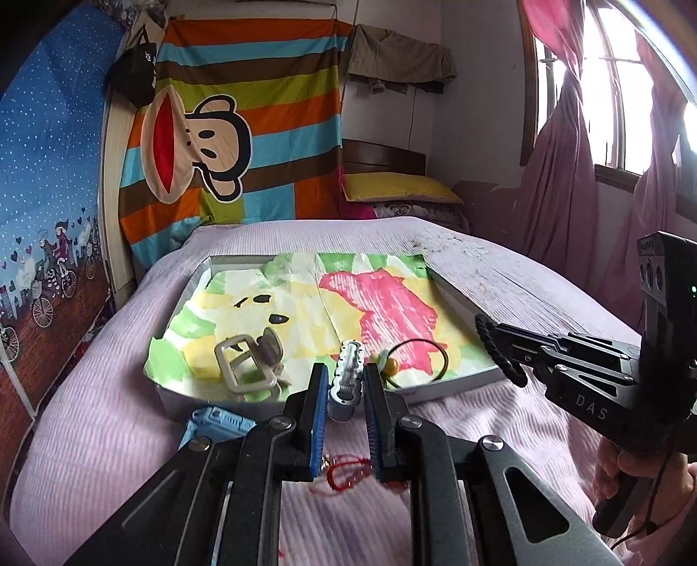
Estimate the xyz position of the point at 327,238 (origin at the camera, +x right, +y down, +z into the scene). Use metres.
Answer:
(-0.035, -0.136, 0.546)

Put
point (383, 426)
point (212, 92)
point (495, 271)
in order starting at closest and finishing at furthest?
1. point (383, 426)
2. point (495, 271)
3. point (212, 92)

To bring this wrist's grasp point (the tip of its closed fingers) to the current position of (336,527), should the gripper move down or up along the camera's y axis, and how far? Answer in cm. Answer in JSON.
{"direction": "down", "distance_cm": 9.2}

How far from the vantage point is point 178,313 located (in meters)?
0.229

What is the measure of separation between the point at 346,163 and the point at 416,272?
1.466 meters

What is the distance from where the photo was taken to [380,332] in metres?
0.303

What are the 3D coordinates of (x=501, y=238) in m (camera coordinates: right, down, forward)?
(0.813, -0.337, 1.195)

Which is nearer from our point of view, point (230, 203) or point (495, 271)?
point (495, 271)

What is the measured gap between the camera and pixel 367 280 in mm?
391

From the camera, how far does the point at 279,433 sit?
2.74 inches

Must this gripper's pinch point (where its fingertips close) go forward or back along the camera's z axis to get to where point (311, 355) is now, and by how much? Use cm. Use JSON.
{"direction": "forward", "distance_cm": 12.1}

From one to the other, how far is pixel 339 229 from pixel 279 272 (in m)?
0.261

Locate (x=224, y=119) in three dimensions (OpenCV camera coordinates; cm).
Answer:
(-69.2, -106.2, 116.5)

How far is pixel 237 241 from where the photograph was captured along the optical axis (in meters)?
0.476

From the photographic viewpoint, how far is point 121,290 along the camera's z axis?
1053 millimetres

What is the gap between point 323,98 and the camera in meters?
1.281

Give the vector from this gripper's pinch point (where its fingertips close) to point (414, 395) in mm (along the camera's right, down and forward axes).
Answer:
(56, 39, 71)

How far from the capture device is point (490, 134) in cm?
114.3

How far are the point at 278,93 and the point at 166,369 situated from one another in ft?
5.715

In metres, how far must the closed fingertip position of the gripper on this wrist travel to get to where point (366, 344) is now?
0.152

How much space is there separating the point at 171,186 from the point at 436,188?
1383 mm

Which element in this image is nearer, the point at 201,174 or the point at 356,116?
the point at 201,174

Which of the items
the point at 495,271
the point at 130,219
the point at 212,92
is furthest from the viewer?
the point at 212,92

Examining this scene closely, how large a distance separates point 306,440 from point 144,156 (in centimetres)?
153.8

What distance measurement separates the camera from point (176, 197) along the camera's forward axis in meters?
1.029

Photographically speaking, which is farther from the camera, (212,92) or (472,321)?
(212,92)

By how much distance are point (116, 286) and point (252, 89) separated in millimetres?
1364
